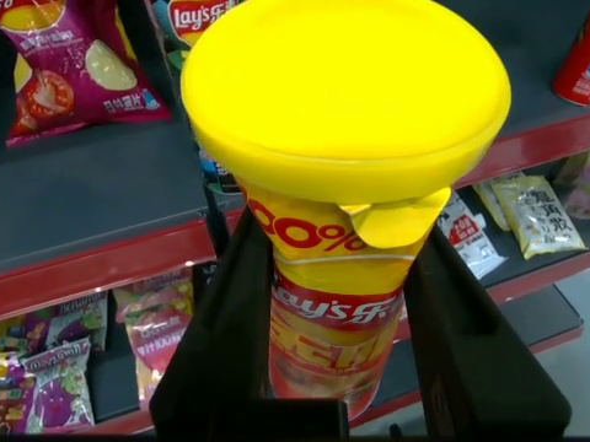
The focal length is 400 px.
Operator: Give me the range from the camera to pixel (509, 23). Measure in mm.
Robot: 530
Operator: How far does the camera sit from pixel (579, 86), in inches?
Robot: 15.8
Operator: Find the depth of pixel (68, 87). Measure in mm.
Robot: 399
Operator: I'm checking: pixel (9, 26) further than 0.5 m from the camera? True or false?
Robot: false
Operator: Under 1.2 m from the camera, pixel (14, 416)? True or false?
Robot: true
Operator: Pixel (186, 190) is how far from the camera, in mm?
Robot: 368
